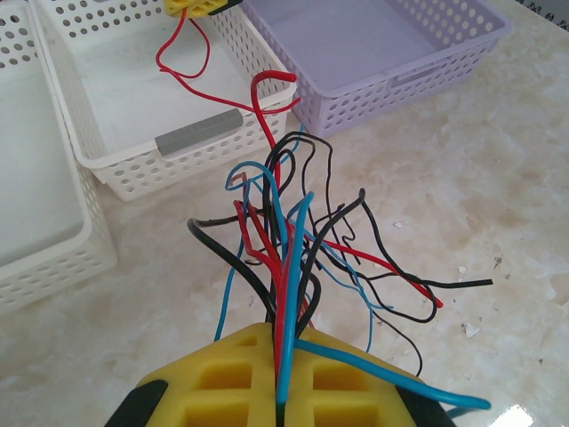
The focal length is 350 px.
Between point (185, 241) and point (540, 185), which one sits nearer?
point (185, 241)

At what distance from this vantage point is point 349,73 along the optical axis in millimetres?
459

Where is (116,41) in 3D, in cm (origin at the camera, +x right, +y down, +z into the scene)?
(-22.3, -24.2, 47.8)

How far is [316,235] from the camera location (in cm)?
35.1

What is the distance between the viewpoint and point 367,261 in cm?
34.1

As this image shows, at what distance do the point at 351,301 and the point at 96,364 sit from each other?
0.229 meters

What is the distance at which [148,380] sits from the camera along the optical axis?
0.213 feet

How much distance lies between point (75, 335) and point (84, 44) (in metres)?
0.384

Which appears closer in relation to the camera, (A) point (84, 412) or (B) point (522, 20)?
(A) point (84, 412)

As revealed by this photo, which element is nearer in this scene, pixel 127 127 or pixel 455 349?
pixel 455 349

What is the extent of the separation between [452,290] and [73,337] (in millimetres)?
347

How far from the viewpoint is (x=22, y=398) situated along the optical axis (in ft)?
0.921

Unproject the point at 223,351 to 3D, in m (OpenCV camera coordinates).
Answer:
(-0.012, 0.029, 0.076)

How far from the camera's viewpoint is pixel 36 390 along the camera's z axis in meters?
0.284

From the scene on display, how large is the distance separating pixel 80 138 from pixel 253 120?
0.160m

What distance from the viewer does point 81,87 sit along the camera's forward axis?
42.7cm

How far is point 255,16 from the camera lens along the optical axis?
1.281ft
